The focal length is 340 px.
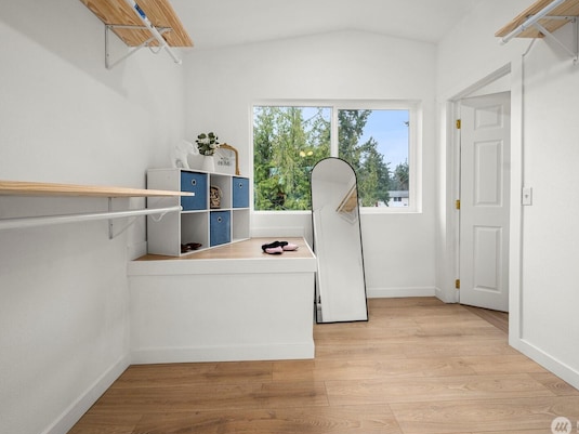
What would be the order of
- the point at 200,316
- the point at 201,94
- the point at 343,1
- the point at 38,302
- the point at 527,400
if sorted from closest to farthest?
the point at 38,302 < the point at 527,400 < the point at 200,316 < the point at 343,1 < the point at 201,94

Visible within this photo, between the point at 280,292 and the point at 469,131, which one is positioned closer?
the point at 280,292

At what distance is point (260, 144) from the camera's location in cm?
356

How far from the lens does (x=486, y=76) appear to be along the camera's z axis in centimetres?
258

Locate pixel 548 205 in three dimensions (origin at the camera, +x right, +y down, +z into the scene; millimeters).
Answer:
(1564, -72, 1983)

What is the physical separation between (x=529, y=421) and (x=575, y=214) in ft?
3.57

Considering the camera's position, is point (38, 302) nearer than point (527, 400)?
Yes

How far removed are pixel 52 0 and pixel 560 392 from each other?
3112mm

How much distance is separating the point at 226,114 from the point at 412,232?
2.26 metres

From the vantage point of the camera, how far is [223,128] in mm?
3416

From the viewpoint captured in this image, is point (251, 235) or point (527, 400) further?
point (251, 235)

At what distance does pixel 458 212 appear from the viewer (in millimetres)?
3285

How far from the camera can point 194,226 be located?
274cm

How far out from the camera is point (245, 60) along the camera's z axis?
338 cm

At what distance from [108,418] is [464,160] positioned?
11.1 ft

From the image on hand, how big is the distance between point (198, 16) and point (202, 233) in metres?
1.74

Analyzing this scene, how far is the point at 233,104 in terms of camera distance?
3.40 metres

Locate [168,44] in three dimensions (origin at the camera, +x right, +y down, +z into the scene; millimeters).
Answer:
(-763, -1088, 2162)

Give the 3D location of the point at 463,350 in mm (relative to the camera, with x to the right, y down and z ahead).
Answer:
(1199, 914, 2295)

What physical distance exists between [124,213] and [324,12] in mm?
2536

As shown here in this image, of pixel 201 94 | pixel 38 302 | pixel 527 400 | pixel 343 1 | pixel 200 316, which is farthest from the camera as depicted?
pixel 201 94

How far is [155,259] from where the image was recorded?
2.25 metres

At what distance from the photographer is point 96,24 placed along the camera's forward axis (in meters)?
1.81
